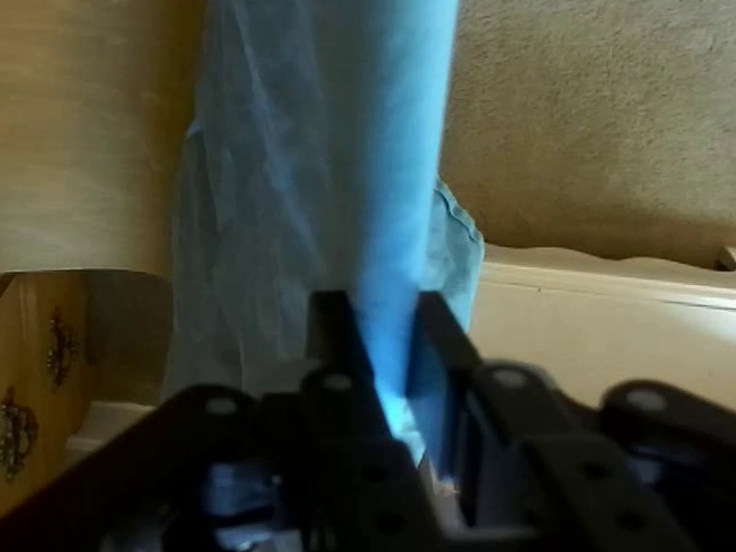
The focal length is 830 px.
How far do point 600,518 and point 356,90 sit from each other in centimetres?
9.5

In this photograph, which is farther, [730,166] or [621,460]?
[730,166]

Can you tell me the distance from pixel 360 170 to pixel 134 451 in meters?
0.081

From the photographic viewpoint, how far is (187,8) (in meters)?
0.518

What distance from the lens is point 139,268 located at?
607 mm

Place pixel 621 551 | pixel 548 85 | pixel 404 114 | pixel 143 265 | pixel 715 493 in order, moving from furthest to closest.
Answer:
pixel 548 85 > pixel 143 265 > pixel 404 114 > pixel 715 493 > pixel 621 551

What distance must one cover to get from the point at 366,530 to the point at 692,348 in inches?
38.61

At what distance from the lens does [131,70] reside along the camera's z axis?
535 mm

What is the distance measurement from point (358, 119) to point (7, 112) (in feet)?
1.519

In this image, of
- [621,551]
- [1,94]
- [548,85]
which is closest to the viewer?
[621,551]

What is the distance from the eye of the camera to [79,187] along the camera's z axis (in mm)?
575

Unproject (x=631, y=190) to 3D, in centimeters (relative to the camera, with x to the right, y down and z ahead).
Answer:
(30.0, -10.0, 102.0)

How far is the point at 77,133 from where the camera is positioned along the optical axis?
55.5 centimetres

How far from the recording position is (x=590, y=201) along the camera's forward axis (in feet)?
3.360

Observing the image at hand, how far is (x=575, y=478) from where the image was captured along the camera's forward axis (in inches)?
4.04

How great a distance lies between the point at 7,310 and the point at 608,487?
2.484ft

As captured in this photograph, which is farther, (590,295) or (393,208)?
(590,295)

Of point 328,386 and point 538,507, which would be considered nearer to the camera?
point 538,507

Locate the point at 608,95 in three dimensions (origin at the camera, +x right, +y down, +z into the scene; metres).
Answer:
(0.259, -0.201, 0.959)

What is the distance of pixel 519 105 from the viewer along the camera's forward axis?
0.960m

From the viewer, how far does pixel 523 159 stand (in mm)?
994

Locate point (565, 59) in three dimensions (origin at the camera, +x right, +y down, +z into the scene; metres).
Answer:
(0.210, -0.237, 0.936)

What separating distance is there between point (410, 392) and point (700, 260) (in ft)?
3.218
